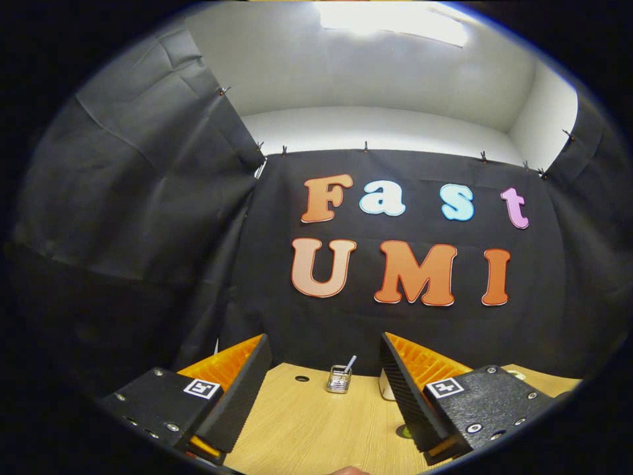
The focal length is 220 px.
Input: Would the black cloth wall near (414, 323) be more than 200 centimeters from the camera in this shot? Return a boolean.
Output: false
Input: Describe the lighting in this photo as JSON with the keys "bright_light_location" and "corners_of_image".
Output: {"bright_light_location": "ceiling, at the top of the image", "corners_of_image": "black"}
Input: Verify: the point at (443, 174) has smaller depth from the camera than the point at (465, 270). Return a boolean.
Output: false
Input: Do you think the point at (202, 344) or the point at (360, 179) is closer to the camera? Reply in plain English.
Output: Between the point at (360, 179) and the point at (202, 344), the nearer to the camera turns out to be the point at (202, 344).
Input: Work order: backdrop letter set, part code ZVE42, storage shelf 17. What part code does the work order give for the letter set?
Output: ZVE42
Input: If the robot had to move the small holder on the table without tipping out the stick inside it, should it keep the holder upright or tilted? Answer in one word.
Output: Upright
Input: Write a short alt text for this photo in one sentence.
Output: A wide-angle view past two gripper jaws shows a wooden table and colourful letters on a black cloth backdrop.
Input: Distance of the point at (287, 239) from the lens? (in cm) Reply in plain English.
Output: The point at (287, 239) is at a depth of 105.6 centimeters.
